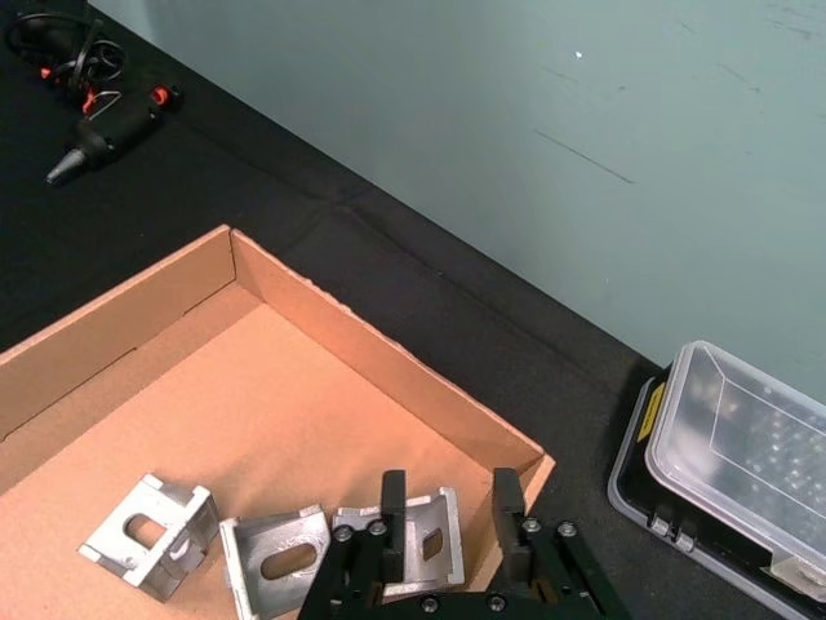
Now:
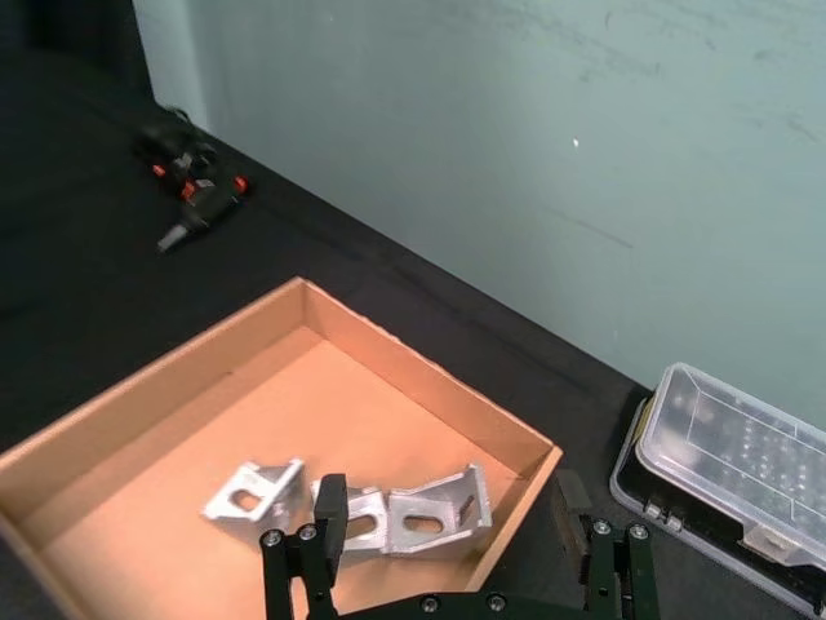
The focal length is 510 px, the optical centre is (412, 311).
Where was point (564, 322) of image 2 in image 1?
[550, 265]
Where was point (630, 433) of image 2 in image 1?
[633, 423]
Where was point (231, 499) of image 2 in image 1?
[126, 526]
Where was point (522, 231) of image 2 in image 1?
[508, 162]
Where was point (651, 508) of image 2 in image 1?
[657, 523]
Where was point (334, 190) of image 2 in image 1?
[297, 107]
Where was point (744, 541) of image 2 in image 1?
[770, 570]
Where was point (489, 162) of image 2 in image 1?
[475, 77]
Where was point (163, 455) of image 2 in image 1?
[36, 466]
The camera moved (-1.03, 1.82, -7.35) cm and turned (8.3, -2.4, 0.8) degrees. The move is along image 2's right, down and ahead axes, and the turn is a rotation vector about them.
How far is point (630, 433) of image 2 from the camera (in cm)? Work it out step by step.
Match in image 1: (633, 423)
Lens distortion: small
Corrected for the turn = (633, 423) rotated by (-8.3, 2.4, -0.8) degrees = (672, 503)
Disparity in y = 503 − 433 = 70 px
Pixels from centre = 503 − 311 = 192 px
Depth = (focal length × move down − pixels from centre × move ahead) / disparity = (510 × 1.82 − 192 × (-7.35)) / 70 = (928.2 − (-1411.2)) / 70 = 2339.4 / 70 = 33.4 cm
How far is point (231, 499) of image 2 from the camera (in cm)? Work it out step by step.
Match in image 1: (126, 526)
Lens distortion: small
Corrected for the turn = (126, 526) rotated by (-8.3, 2.4, -0.8) degrees = (137, 617)
Disparity in y = 617 − 499 = 118 px
Pixels from centre = 617 − 311 = 306 px
Depth = (focal length × move down − pixels from centre × move ahead) / disparity = (510 × 1.82 − 306 × (-7.35)) / 118 = (928.2 − (-2249.1)) / 118 = 3177.3 / 118 = 26.9 cm
